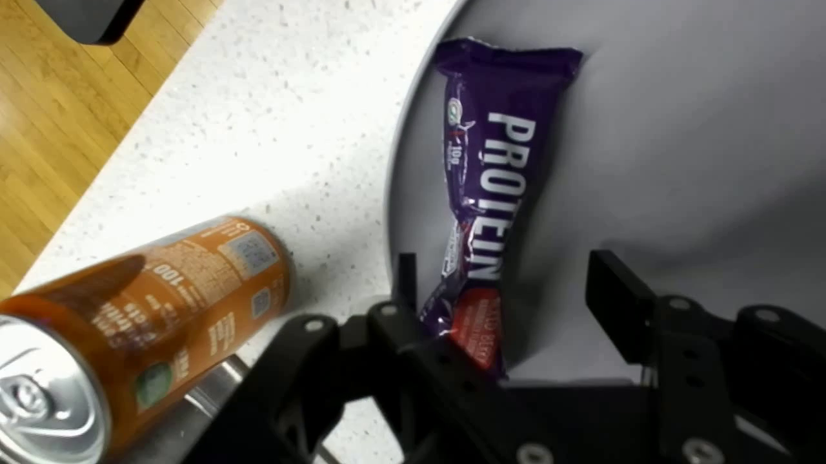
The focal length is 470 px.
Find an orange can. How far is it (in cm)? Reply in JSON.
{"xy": [116, 334], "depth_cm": 13.6}
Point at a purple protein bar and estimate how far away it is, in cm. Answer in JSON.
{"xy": [506, 84], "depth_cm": 15.7}
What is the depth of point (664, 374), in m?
0.087
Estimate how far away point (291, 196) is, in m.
0.213
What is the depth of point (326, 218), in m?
0.211
